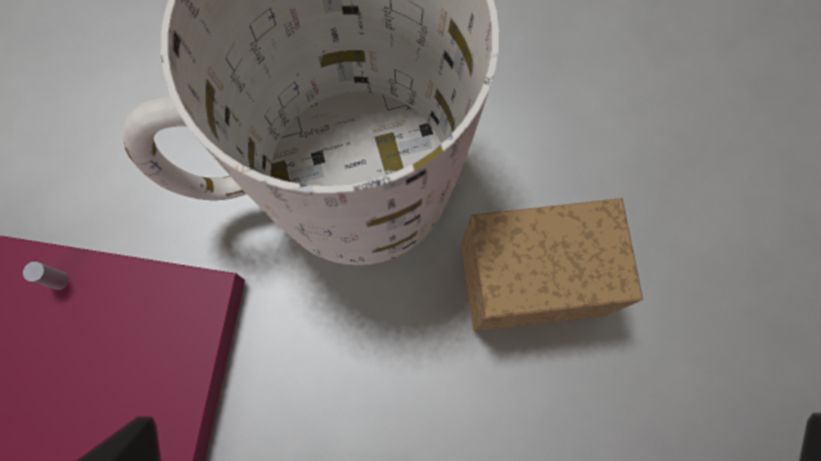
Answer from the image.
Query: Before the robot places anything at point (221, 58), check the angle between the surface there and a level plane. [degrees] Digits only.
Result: 88
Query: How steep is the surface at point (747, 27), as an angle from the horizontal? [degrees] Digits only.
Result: 0
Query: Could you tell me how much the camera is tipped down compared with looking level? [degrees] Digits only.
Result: 76
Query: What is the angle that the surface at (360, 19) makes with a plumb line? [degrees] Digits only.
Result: 3
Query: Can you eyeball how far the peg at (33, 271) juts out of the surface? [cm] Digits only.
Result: 2
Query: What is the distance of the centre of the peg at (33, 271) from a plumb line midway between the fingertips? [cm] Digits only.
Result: 17
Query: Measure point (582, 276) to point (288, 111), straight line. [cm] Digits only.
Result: 15
